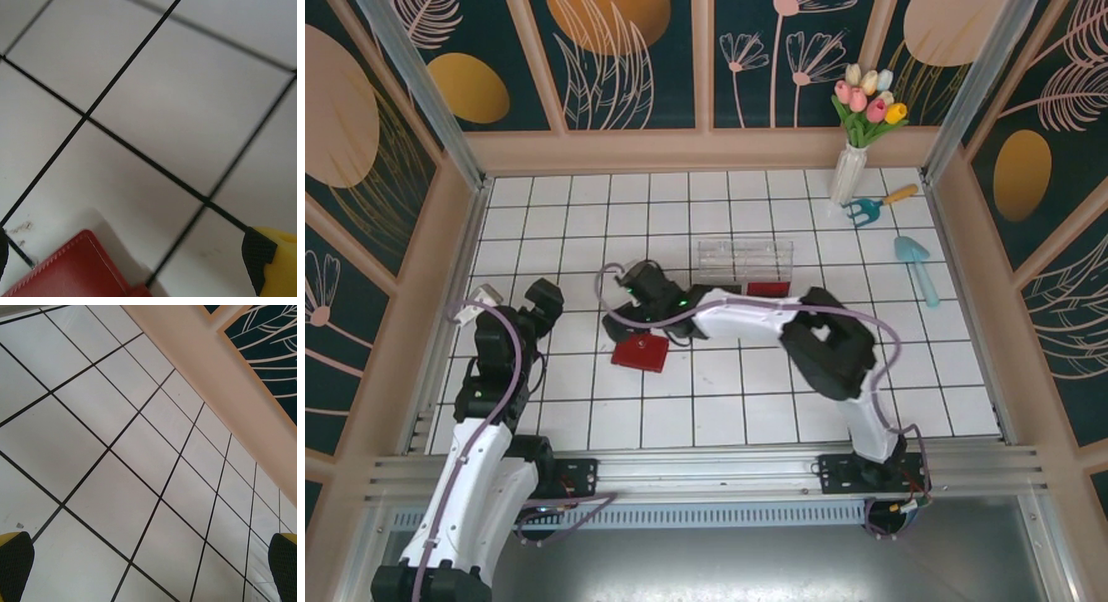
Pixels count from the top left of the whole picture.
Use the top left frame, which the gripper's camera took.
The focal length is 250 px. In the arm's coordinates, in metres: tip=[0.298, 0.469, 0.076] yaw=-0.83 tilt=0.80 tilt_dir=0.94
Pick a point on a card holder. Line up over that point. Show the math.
Card holder: pixel (75, 269)
Spot straight below the gripper: (143, 237)
Gap right in the picture ≈ -0.041 m
Gap up in the picture ≈ -0.018 m
Picture right, in the arm's axes = (cos(yaw), sin(yaw)) = (cos(-0.83), sin(-0.83)) = (0.675, -0.738)
Picture up, in the arm's axes = (-sin(yaw), cos(yaw)) = (0.738, 0.675)
Move = gap right × picture right + gap up × picture up = -0.041 × (0.675, -0.738) + (-0.018) × (0.738, 0.675) = (-0.041, 0.018) m
Target = tip + move = (0.298, 0.469) + (-0.041, 0.018) = (0.257, 0.487) m
Distance to move = √((-0.041)² + 0.018²) = 0.045 m
Lined up before moving (within 0.02 m)? 0.045 ≥ 0.02, so no
